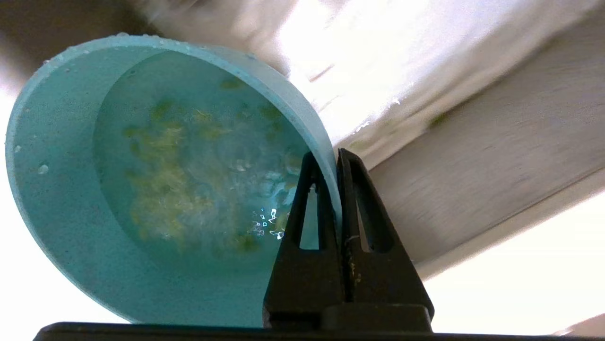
camera-to-point (472, 131) distance: 13 inches
closer: point (204, 236) or point (487, 147): point (204, 236)
distance from camera to point (469, 144): 12 inches
distance point (204, 236) to point (487, 147): 11 inches
